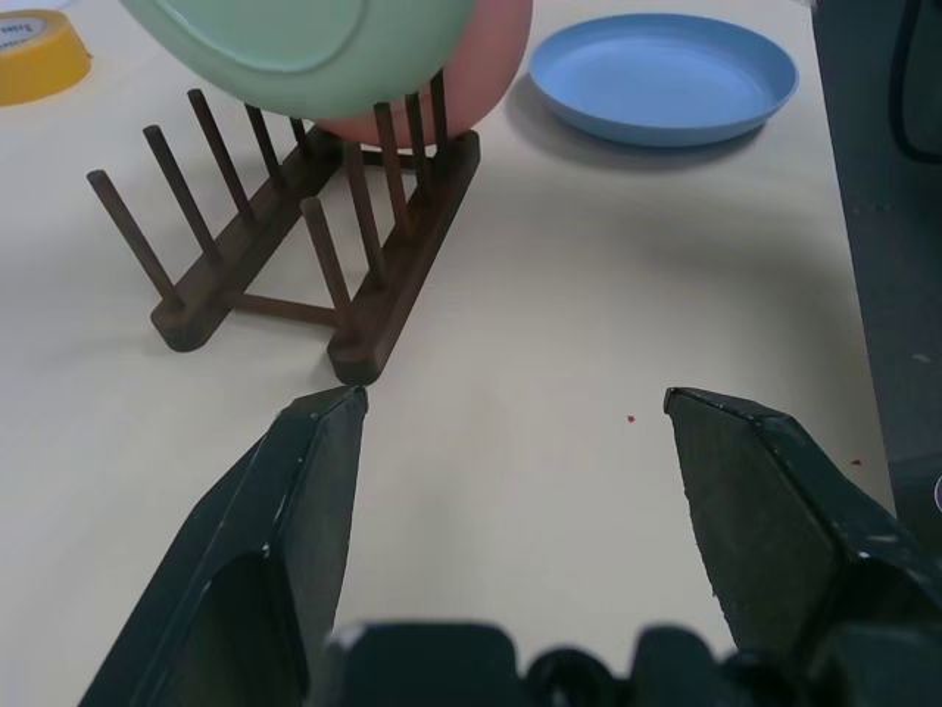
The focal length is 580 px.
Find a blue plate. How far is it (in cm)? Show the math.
Pixel: (636, 80)
Endpoints: (535, 80), (797, 80)
Size in pixels = 797 - 535 = 262 px
True size ≈ 18.4 cm
Distance from the camera = focal length · true size / size in pixels = 580 · 18.4 / 262 = 40.7 cm
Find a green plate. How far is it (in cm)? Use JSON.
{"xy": [315, 59], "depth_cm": 24.0}
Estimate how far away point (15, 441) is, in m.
0.264
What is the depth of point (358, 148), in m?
0.238
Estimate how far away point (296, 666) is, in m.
0.067
